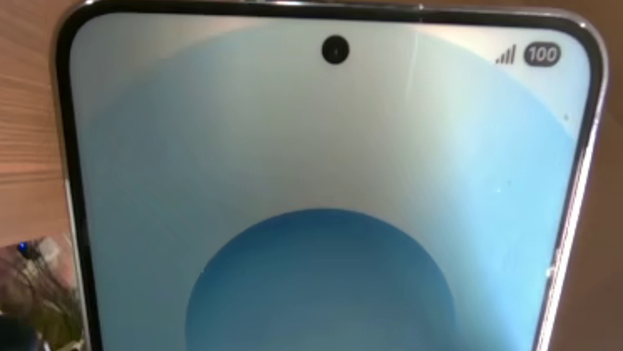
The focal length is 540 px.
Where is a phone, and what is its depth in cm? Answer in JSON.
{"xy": [328, 151], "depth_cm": 7.1}
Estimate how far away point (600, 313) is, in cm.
90.3
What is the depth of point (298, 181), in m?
0.072
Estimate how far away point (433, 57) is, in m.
0.067
